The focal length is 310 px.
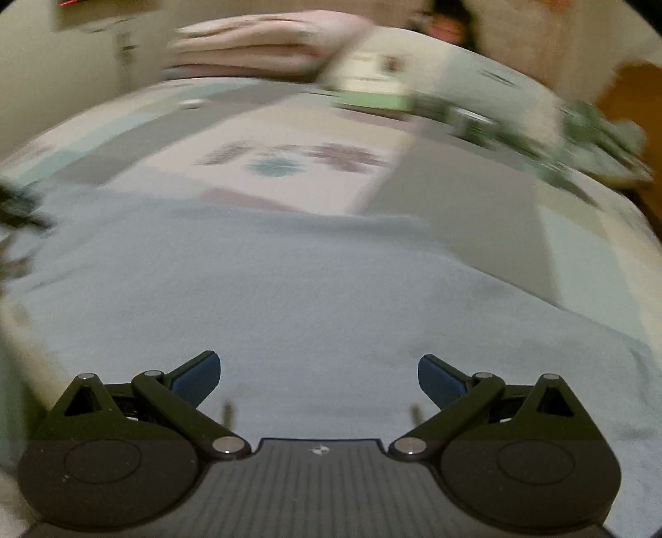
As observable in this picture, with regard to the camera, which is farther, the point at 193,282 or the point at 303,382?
the point at 193,282

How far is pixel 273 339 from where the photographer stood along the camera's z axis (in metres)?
0.203

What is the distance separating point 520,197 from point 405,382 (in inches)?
15.63

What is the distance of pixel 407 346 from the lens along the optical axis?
20.3 centimetres

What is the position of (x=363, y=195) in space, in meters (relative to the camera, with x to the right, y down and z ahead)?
(0.050, -0.107, 0.353)

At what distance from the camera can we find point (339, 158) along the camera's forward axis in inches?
16.84

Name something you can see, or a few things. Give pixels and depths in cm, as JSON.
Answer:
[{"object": "light-blue garment", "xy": [290, 298], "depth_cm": 22.8}]

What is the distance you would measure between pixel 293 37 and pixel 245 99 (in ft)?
1.096

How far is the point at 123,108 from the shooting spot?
0.730 meters

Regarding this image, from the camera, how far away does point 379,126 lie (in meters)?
0.553

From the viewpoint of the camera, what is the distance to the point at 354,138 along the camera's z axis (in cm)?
49.3

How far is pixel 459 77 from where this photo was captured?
1.901 ft

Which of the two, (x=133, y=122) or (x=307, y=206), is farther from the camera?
(x=133, y=122)

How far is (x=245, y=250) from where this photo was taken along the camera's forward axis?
0.263 meters

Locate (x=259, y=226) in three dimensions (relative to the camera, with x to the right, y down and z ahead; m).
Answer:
(-0.059, -0.055, 0.285)

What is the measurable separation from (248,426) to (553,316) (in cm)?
25.5

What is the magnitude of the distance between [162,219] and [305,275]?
171mm

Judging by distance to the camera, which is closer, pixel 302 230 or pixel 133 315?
pixel 133 315
